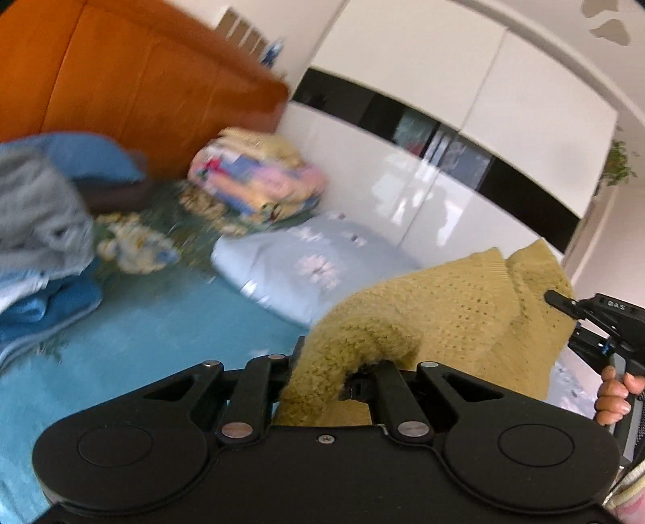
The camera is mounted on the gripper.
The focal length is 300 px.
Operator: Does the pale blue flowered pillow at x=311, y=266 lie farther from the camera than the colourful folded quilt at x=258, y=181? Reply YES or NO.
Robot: NO
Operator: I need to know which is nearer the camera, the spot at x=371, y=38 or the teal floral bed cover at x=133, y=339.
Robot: The teal floral bed cover at x=133, y=339
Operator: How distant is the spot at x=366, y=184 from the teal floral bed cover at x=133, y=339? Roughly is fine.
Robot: ~1633 millimetres
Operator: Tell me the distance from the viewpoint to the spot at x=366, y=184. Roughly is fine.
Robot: ~1782 millimetres
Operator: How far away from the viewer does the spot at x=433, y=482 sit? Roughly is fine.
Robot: ~43 millimetres
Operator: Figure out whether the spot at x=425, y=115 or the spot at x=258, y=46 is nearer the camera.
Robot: The spot at x=258, y=46
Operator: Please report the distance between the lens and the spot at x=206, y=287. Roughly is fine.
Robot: ~579 millimetres
